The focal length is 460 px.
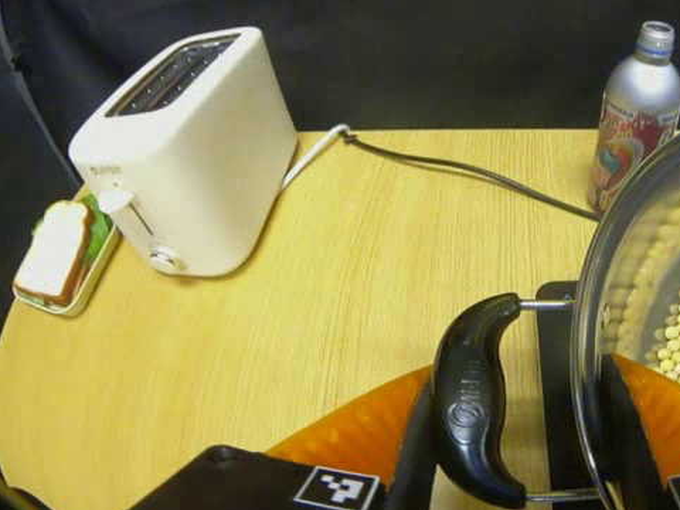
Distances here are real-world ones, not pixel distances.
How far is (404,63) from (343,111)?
11.4 centimetres

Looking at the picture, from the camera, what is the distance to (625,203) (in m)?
0.14

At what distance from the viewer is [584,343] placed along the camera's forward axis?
0.13 metres

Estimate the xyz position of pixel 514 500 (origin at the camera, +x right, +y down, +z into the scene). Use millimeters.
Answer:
(40, 85, 111)

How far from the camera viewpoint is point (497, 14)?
0.43 meters

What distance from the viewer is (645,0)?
1.152 feet

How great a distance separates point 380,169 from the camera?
1.450ft

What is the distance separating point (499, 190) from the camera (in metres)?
0.38

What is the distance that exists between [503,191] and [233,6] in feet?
1.41

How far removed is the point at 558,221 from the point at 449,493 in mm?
259

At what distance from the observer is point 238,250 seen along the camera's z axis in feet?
1.29

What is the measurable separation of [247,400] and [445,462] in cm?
23.3

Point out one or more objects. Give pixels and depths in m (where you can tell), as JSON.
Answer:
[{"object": "white toaster", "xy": [189, 145], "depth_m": 0.317}, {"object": "metal bottle", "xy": [635, 118], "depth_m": 0.240}, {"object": "small dish", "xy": [55, 258]}]

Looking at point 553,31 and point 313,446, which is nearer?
point 313,446

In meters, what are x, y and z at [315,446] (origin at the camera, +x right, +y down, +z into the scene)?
(-0.012, 0.057, 0.112)

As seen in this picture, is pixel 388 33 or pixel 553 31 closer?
pixel 553 31

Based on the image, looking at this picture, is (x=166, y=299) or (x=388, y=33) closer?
(x=166, y=299)

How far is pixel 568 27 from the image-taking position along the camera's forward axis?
412mm
